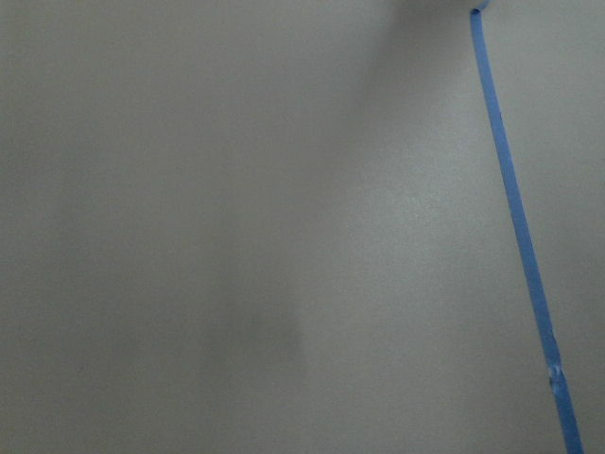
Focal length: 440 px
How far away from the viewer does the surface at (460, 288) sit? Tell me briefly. Somewhere near 271 millimeters.
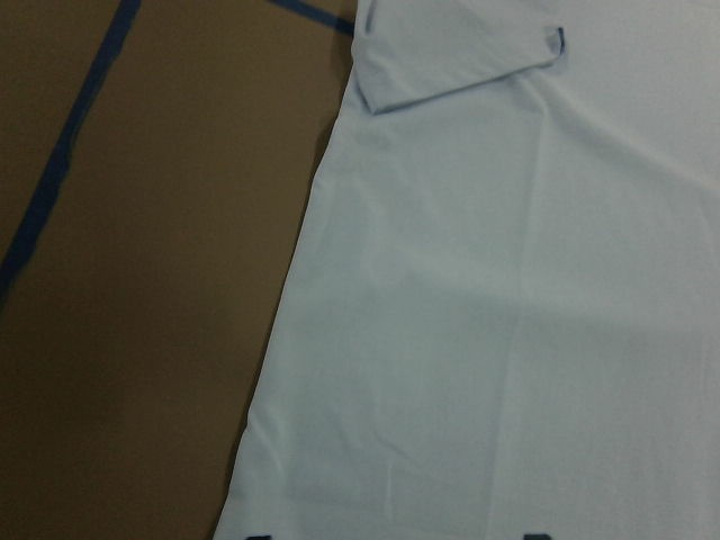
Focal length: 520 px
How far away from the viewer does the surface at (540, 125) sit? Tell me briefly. Somewhere near 352 millimeters.
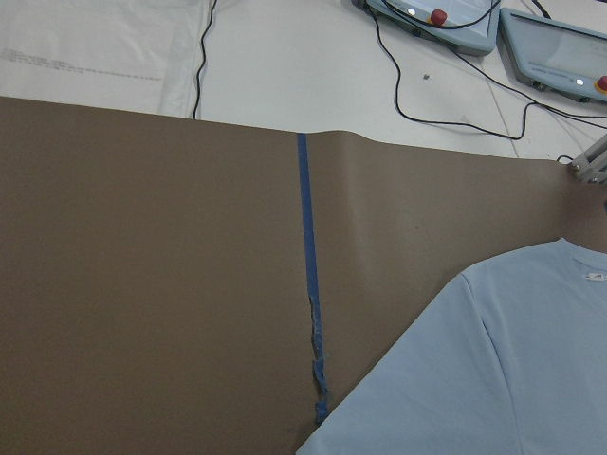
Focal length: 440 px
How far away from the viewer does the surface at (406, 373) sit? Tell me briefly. Somewhere near 381 millimeters.
